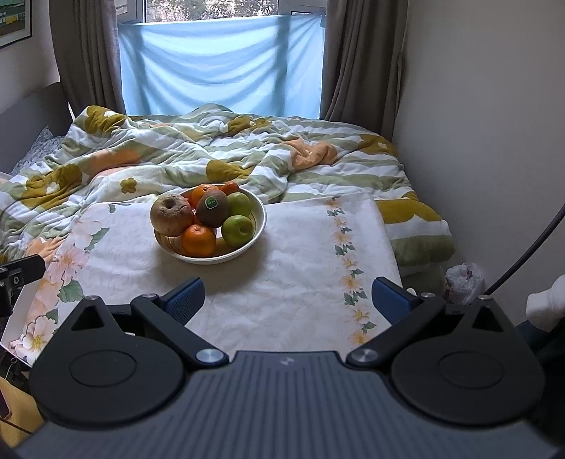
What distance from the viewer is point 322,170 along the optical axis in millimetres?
999

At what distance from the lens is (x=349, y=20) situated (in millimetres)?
1060

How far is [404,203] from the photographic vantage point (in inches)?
27.36

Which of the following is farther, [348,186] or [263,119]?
[263,119]

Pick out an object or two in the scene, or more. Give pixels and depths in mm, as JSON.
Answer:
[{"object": "bowl", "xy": [259, 226], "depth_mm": 449}, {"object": "cloth", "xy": [300, 254], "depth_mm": 435}]

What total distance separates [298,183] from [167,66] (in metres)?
1.205

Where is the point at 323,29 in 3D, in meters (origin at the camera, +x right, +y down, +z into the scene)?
(0.222, -1.100, 1.254)

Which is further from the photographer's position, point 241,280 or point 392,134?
point 392,134

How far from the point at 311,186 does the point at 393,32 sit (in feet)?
3.346

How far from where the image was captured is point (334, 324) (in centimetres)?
34.0

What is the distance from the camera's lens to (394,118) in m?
1.342

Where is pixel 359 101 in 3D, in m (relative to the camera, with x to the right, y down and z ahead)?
(0.430, -0.676, 1.394)

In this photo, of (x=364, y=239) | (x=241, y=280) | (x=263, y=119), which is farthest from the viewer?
(x=263, y=119)

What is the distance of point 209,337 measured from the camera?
313mm

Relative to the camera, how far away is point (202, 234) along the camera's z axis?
39.0 centimetres

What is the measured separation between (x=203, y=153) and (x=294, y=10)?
1.053 m

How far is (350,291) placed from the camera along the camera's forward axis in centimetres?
38.3

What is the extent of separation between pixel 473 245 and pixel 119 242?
1012 millimetres
